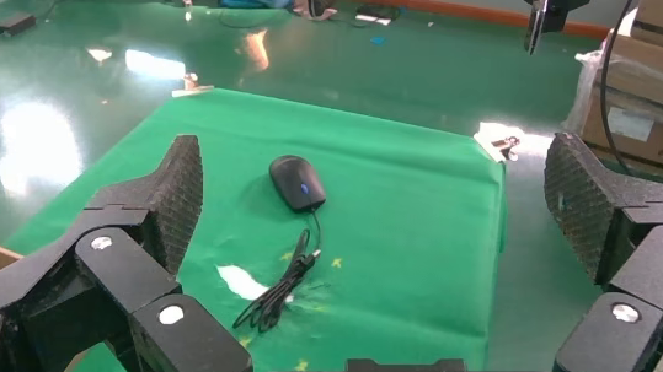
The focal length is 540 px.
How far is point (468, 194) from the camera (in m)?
0.790
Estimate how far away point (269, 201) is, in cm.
75.6
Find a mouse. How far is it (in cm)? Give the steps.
Pixel: (297, 183)
Edges: (277, 193), (316, 174)
Span in pixels = √((316 - 277)² + (193 - 174)²) = 43 px
Real span ≈ 6.1 cm
Distance from the camera = focal length × real span / span in pixels = 540 × 6.1 / 43 = 76.6 cm
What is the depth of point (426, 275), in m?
0.655
